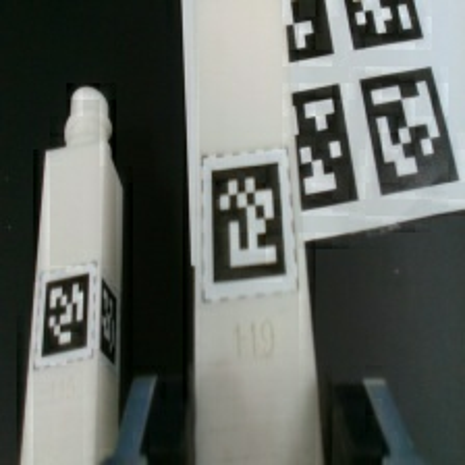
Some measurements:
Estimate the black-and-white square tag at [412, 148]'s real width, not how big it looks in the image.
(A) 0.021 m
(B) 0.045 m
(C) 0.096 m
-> (B)
